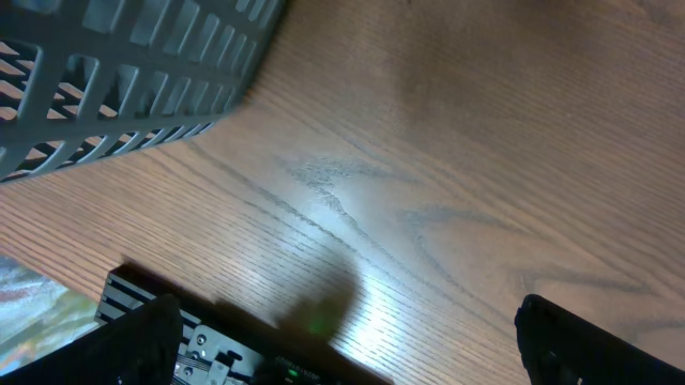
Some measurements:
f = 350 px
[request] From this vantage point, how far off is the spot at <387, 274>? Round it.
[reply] Roughly 13 inches
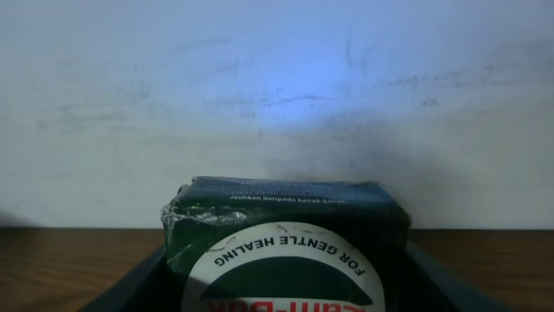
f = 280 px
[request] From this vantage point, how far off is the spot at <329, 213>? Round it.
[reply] Roughly 3 inches
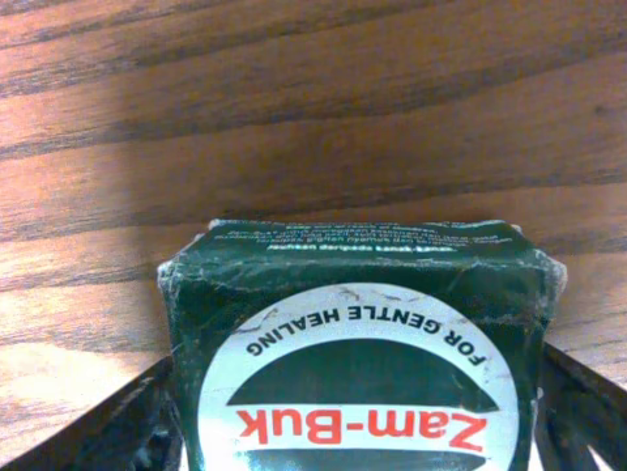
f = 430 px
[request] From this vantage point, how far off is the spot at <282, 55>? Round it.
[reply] Roughly 3 inches
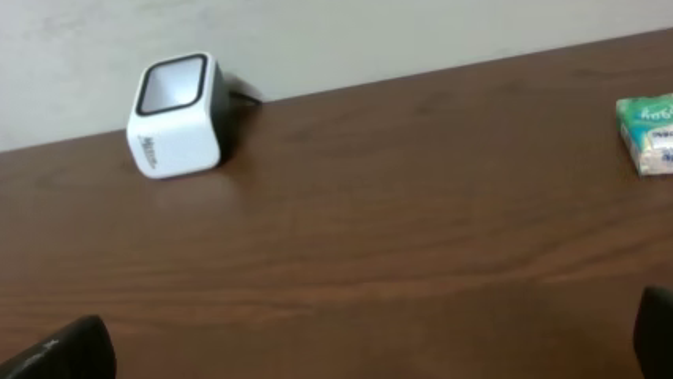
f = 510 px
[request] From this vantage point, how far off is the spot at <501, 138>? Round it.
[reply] Roughly 18 inches
